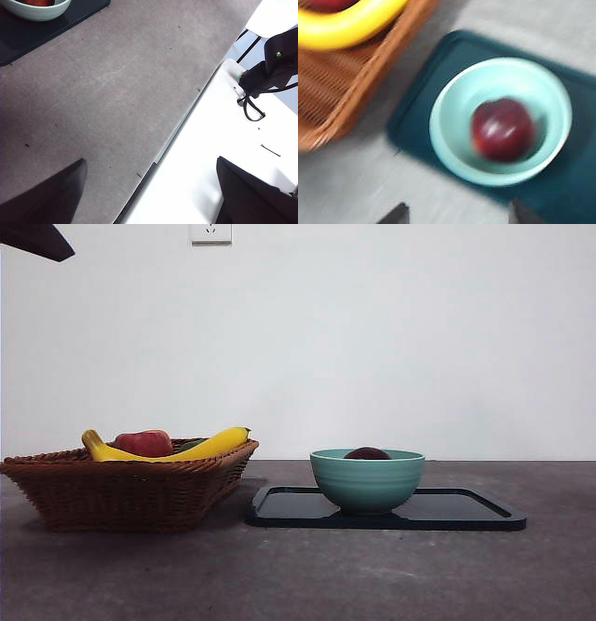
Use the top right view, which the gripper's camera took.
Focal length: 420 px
d(the glossy maroon plum @ (503,129), the round teal ceramic bowl @ (544,91)) - 5.8 centimeters
distance from camera to the glossy maroon plum @ (503,129) - 36.3 centimeters
the glossy maroon plum @ (503,129) grasp width - 5.6 centimeters
the round teal ceramic bowl @ (544,91) camera depth - 38.8 centimeters
